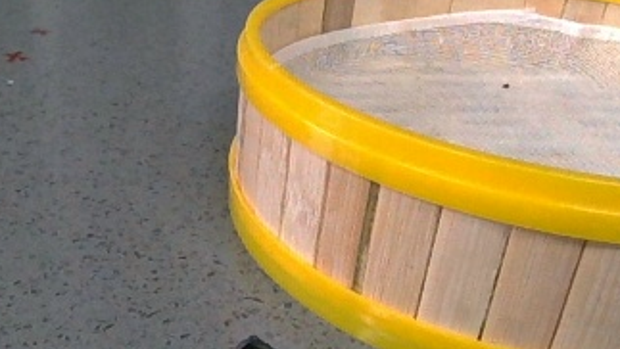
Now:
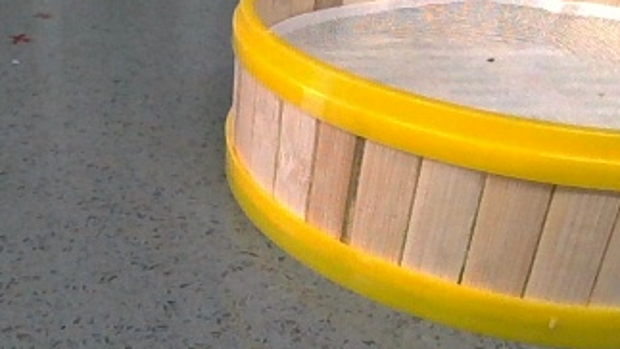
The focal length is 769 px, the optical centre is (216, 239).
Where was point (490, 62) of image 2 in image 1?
[505, 88]
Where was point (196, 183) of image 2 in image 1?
[198, 217]
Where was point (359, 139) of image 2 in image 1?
[373, 184]
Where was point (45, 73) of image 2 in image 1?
[41, 94]
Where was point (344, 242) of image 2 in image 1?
[356, 291]
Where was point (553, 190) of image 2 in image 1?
[584, 246]
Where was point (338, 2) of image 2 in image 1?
[347, 24]
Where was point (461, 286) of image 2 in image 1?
[482, 343]
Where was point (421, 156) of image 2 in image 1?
[440, 205]
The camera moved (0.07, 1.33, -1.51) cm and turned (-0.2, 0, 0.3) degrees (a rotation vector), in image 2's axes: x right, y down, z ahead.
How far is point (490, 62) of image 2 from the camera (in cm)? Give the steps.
Same point in image 1: (505, 88)
Lens distortion: small
Without the rotation = (505, 88) rotated by (0.2, 0, -0.3) degrees = (504, 84)
Shift in y = 84 - 62 = 22 px
Pixels from centre = 84 - 239 = -155 px
Depth = (focal length · move down - pixels from centre · move ahead) / shift = (769 · 1.33 - (-155) · (-1.51)) / 22 = (1022.77 - 234.05) / 22 = 788.72 / 22 = 35.9 cm
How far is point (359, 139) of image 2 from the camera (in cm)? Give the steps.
Same point in image 1: (373, 184)
Lens distortion: small
Without the rotation = (373, 184) rotated by (0.2, 0, -0.3) degrees = (373, 180)
Shift in y = 180 - 139 = 41 px
Pixels from centre = 180 - 239 = -59 px
Depth = (focal length · move down - pixels from centre · move ahead) / shift = (769 · 1.33 - (-59) · (-1.51)) / 41 = (1022.77 - 89.09) / 41 = 933.68 / 41 = 22.8 cm
